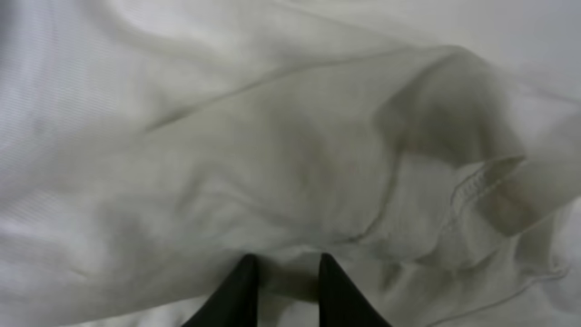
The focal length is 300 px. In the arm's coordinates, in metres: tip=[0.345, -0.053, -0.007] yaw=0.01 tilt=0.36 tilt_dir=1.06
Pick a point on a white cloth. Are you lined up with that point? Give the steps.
White cloth: at (275, 133)
Going straight down, the gripper lands at: (287, 265)
Error right in the image: about -0.004 m
Error up in the image: about 0.043 m
Image right, in the arm's axes = (cos(yaw), sin(yaw)) = (cos(0.01), sin(0.01)) = (1.000, 0.010)
Image up, in the arm's axes = (-sin(yaw), cos(yaw)) = (-0.010, 1.000)
Move = error right * image right + error up * image up = -0.004 * (1.000, 0.010) + 0.043 * (-0.010, 1.000) = (-0.004, 0.043) m
Goal = tip + move = (0.345, -0.053) + (-0.004, 0.043) = (0.341, -0.010) m
Length of the move = sqrt((-0.004)^2 + 0.043^2) = 0.043 m
Lined up (within 0.02 m)? 0.043 >= 0.02, so no
